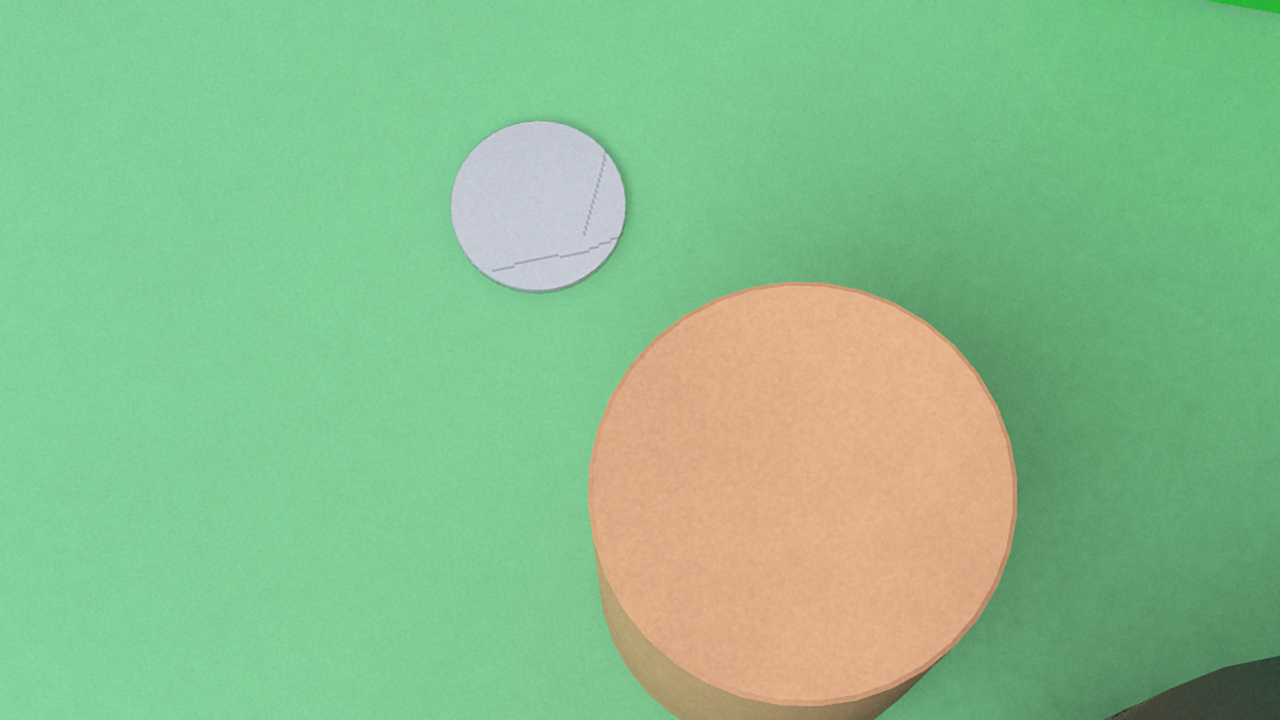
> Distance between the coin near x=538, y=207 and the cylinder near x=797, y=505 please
9.2cm or so.
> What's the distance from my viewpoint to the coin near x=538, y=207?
About 39.4cm from the camera.
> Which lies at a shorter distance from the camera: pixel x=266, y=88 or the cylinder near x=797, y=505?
Going with the cylinder near x=797, y=505.
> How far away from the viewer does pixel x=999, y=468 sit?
The depth is 31.7cm.
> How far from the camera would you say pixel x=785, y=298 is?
Depth: 32.1cm.
